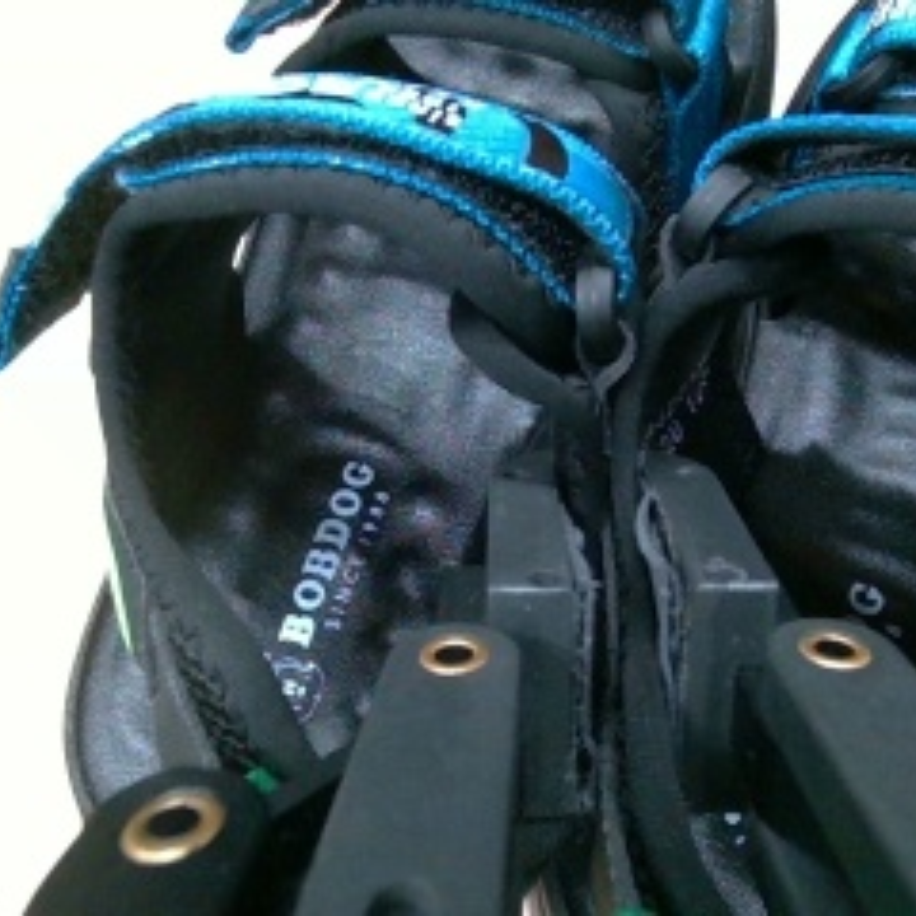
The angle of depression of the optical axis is 61 deg.
